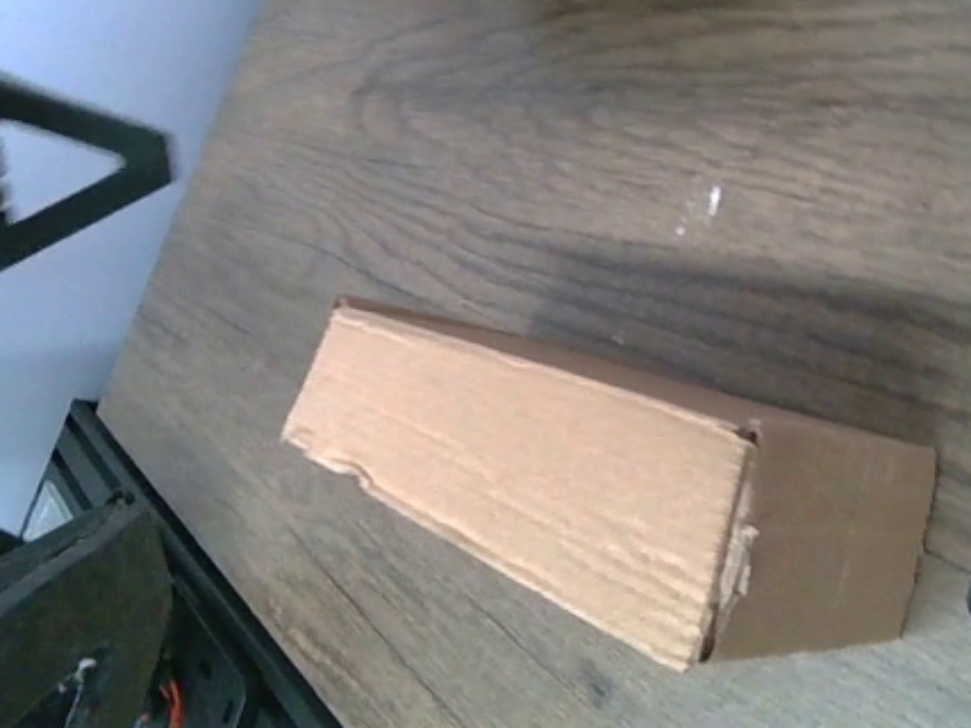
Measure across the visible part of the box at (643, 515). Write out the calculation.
Physical span ~ 20.0 cm
Edge pixels: (289, 418), (910, 588)
Span in the image = sqrt((910 - 289)**2 + (588 - 418)**2) = 644 px
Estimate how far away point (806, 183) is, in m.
0.305
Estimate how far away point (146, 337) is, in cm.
66.5
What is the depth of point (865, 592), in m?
0.221
